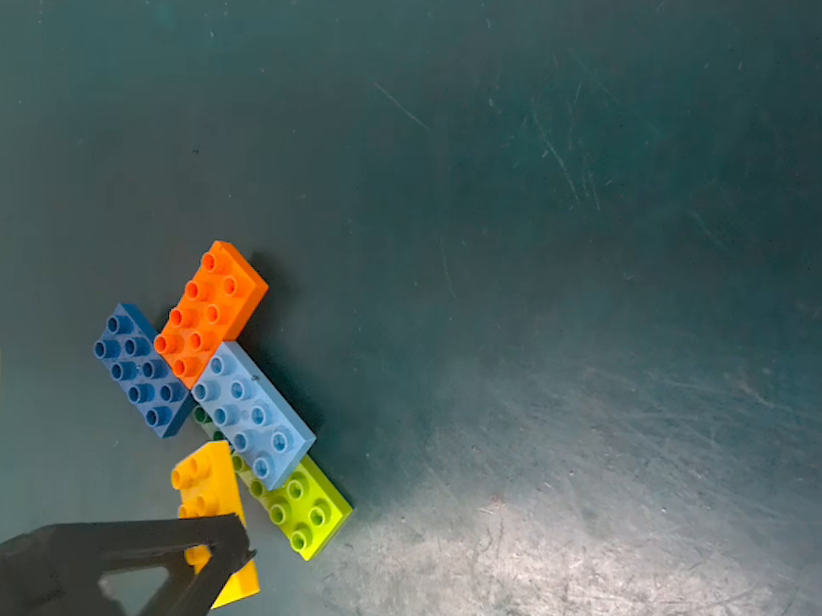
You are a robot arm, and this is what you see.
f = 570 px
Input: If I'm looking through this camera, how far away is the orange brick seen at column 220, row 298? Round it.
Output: 28 cm
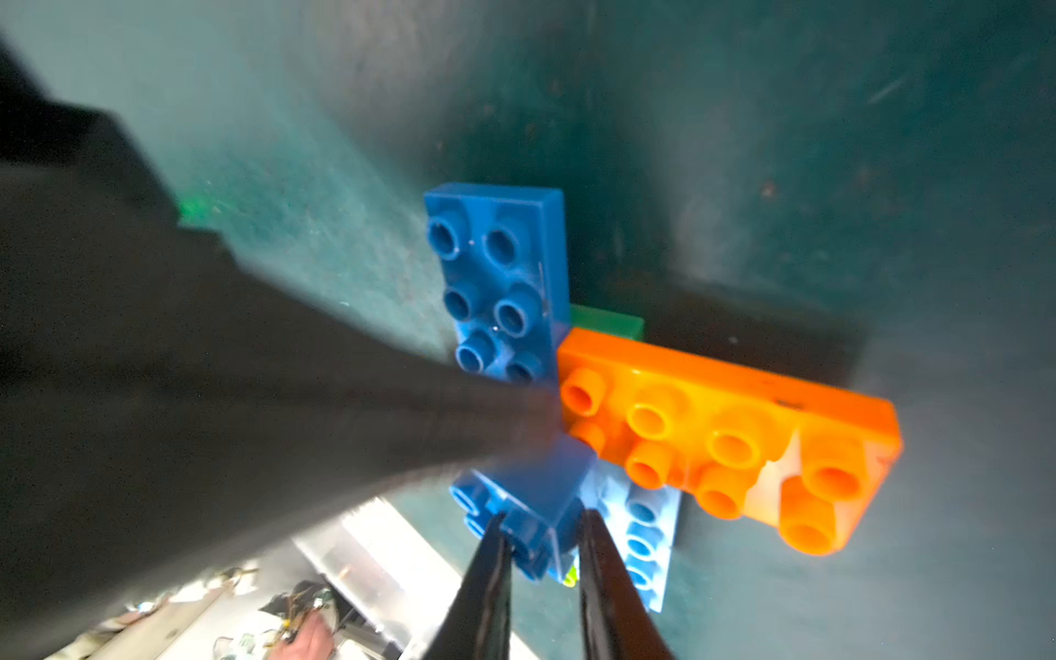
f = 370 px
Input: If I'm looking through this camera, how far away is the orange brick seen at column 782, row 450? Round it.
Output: 7 cm
